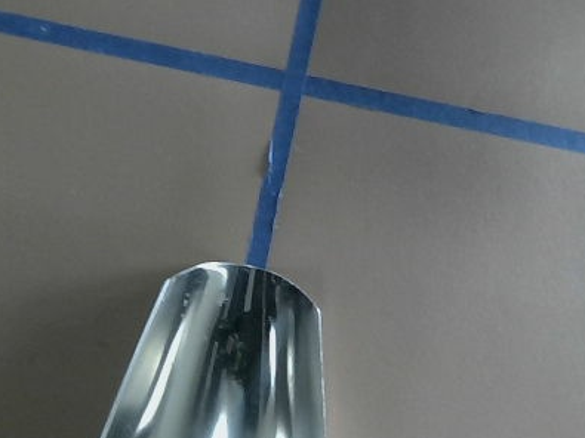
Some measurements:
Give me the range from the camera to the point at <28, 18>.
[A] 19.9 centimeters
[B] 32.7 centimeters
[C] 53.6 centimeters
B
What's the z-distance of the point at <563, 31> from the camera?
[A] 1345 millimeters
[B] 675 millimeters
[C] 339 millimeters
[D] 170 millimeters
C
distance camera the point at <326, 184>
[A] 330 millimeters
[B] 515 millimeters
A
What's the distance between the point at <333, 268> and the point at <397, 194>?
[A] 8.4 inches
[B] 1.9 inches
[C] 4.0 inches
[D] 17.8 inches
B
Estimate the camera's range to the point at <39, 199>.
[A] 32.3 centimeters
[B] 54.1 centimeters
A
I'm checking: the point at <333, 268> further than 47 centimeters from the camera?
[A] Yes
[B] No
B
